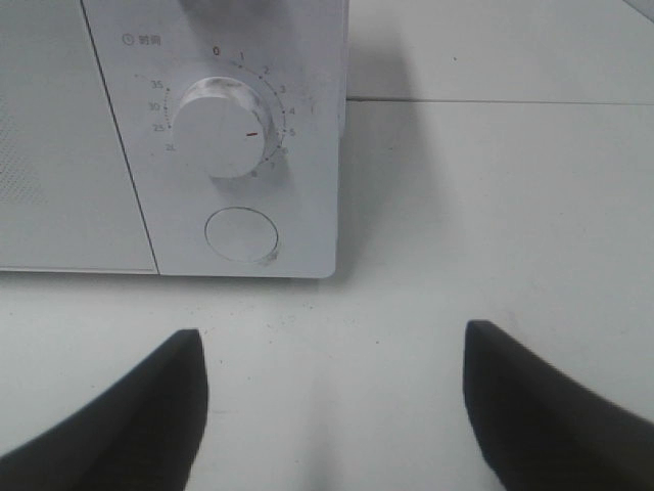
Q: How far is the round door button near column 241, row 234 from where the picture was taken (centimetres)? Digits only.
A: 24.9
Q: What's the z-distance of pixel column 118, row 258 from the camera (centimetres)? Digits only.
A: 26.4
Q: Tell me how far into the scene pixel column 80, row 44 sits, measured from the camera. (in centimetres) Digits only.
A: 19.4
